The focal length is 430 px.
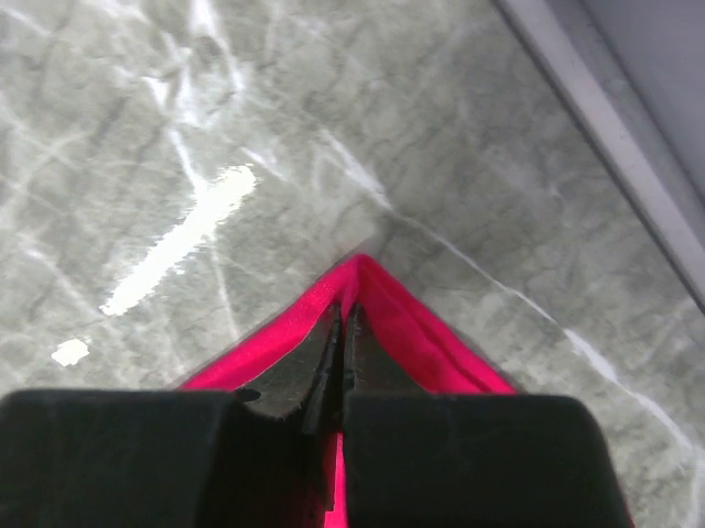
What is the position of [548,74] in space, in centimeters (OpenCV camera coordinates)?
(5.4, -5.4, 12.4)

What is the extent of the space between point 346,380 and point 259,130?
83 mm

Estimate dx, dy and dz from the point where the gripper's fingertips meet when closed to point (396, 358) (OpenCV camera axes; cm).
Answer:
(1.8, 1.6, 0.7)

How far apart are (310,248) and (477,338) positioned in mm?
69

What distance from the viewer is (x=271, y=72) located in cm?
12.5

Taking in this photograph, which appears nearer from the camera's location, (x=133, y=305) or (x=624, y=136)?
(x=624, y=136)

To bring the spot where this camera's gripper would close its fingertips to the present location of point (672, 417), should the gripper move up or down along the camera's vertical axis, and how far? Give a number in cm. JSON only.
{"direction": "down", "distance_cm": 4.4}

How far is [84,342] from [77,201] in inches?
2.22

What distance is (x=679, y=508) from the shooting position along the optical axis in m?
0.190

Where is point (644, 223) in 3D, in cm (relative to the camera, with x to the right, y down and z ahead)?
(9.3, -1.2, 14.0)

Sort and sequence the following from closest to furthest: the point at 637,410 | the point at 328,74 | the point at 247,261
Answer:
the point at 328,74 → the point at 247,261 → the point at 637,410

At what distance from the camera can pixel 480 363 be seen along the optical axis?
6.33 inches

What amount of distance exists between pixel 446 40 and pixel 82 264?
0.141m

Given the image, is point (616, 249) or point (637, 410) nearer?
point (616, 249)

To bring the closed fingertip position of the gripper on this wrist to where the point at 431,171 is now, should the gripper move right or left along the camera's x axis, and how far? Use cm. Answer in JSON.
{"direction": "right", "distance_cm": 2.7}

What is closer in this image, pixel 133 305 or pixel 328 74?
pixel 328 74

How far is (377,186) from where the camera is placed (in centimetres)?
13.8

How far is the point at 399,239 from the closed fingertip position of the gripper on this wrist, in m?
0.032

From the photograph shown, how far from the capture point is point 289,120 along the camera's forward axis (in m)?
0.130

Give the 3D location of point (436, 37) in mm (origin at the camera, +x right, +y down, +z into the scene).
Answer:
(21, -63, 121)

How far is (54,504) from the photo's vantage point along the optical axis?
0.029m

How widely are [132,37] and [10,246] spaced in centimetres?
8.6

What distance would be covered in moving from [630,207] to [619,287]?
2.9cm

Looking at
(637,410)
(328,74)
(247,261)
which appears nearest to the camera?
(328,74)

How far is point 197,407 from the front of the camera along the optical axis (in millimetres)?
33

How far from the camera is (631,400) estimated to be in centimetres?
16.8

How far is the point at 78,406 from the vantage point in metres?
0.033
